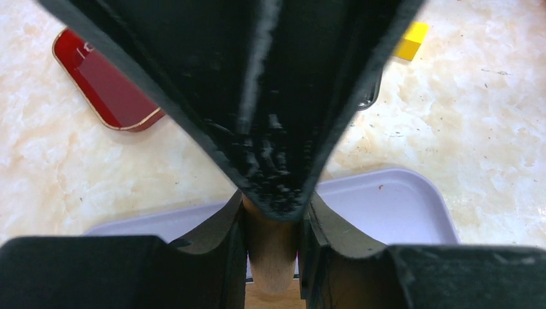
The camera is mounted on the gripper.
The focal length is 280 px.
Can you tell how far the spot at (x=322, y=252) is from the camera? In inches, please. 3
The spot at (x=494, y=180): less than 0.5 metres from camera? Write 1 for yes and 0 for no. 1
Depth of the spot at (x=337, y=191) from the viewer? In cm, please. 24
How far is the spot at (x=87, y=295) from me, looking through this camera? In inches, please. 1
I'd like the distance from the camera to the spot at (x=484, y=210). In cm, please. 22
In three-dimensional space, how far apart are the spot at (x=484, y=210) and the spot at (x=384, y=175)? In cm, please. 8
